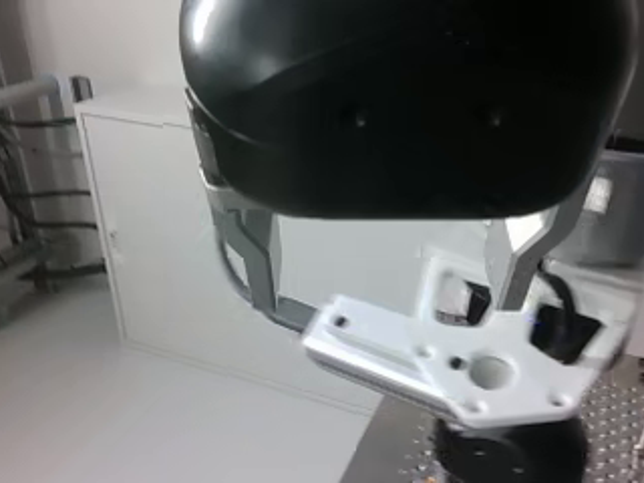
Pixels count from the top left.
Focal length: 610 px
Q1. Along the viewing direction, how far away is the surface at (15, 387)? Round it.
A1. 6 feet.

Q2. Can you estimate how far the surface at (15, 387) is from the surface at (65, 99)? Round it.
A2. 3 feet.

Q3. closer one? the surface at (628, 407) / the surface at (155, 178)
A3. The surface at (628, 407).

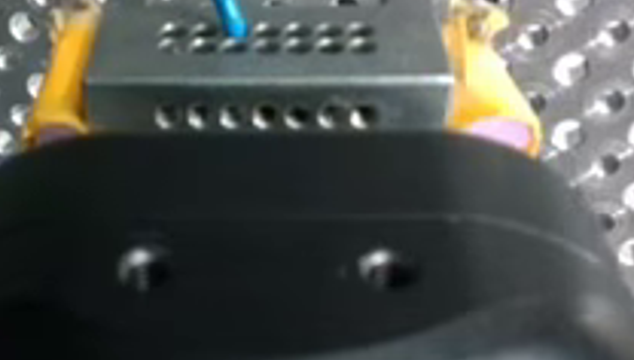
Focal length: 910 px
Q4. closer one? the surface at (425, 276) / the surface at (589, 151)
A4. The surface at (425, 276).

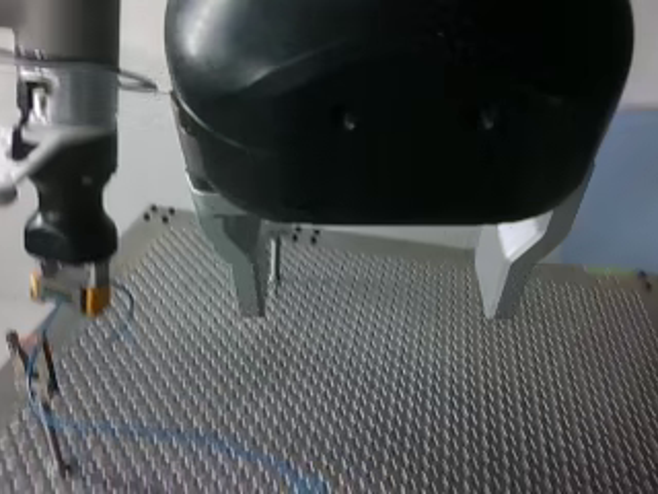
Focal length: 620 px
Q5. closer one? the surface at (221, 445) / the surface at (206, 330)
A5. The surface at (221, 445).

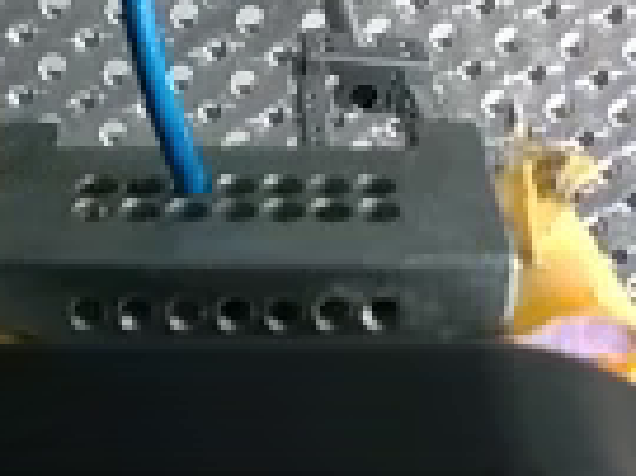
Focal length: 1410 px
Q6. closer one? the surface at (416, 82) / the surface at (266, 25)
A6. The surface at (416, 82).

